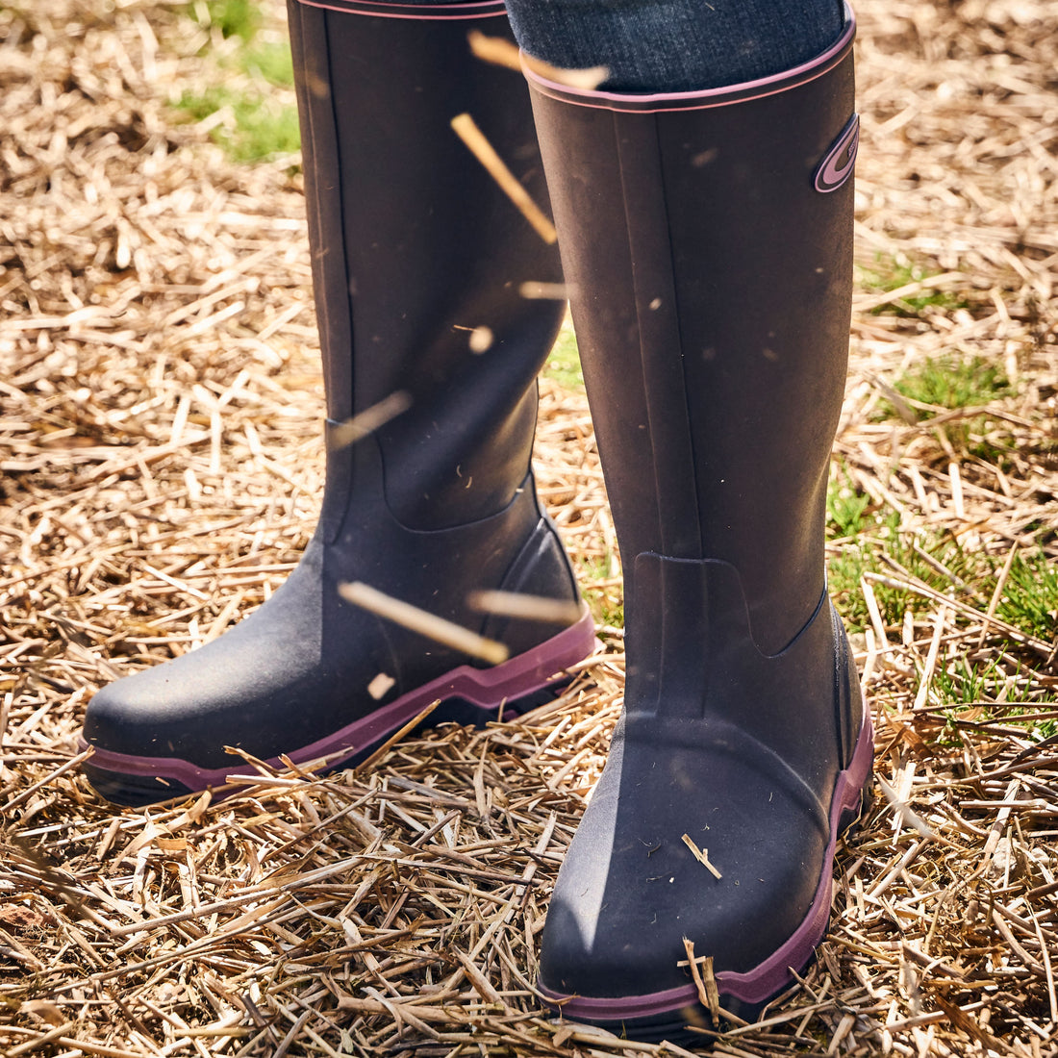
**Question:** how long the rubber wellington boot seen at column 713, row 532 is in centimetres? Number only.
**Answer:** 38.0

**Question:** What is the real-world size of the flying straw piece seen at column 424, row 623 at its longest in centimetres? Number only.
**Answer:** 9.3

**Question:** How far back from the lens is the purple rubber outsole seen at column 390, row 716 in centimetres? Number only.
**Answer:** 86.3

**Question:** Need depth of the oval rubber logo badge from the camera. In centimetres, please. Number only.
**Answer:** 64.9

